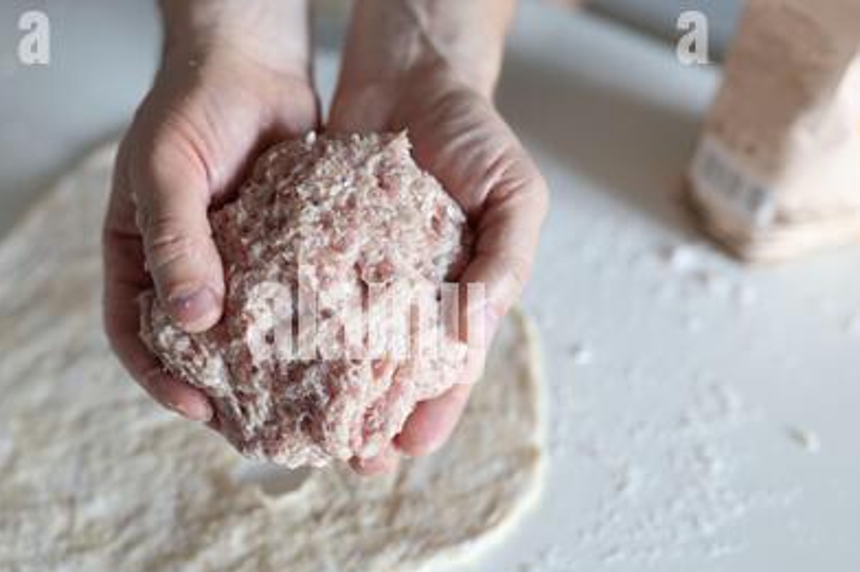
Q1. need width of the ball of minced meat
I need it in centimetres. No need to be exact.
A1. Around 11 cm.

Q2. What's the depth of the flattened dough at 156,472 in this frame in centimetres? No need to be exact.
A2. Around 80 cm.

Q3. Give the depth of the ball of minced meat relative to the camera. I need it in centimetres. No need to be exact.
A3. Around 68 cm.

